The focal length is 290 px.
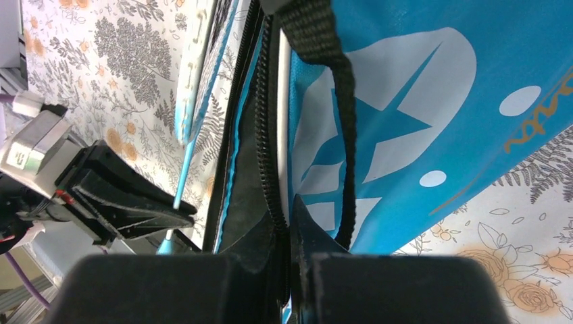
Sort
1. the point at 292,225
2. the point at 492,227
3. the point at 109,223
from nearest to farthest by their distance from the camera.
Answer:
the point at 292,225, the point at 492,227, the point at 109,223

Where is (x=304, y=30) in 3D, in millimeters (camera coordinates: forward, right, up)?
(97, 5, 45)

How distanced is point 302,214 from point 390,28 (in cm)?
17.1

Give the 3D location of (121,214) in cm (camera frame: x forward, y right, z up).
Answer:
(30.3, -17.5, -5.1)

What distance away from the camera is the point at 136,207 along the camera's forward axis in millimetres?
295

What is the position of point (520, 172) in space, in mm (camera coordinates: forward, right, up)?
(212, 170, -5)

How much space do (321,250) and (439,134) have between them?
0.21 m

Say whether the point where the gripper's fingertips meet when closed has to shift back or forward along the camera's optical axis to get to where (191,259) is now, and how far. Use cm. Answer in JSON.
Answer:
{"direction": "back", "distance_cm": 11.6}

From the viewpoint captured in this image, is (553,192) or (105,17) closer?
(553,192)

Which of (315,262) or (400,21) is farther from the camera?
(400,21)

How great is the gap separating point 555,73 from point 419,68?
0.283ft

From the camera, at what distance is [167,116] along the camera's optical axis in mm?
382

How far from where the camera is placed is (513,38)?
0.20 meters

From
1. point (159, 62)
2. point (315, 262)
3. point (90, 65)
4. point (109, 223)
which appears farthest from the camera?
point (90, 65)

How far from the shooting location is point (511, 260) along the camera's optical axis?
9.16 inches

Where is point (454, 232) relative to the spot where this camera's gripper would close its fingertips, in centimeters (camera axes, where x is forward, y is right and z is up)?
(9.9, 14.2, -3.9)

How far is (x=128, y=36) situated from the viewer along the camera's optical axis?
37.5cm

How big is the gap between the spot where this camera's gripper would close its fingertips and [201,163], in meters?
0.26

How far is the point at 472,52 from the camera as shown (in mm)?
212

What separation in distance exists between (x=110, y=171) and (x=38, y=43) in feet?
1.22

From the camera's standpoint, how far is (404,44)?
21.6cm

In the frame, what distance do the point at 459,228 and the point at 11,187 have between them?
41.9cm

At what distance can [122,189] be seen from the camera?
0.30 m

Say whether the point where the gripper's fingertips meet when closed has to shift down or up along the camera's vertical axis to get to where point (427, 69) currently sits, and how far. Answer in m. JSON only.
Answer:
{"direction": "up", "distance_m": 0.092}

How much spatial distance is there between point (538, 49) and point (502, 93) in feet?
0.11

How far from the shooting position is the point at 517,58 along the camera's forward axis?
20.4cm

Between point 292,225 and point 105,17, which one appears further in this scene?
point 105,17
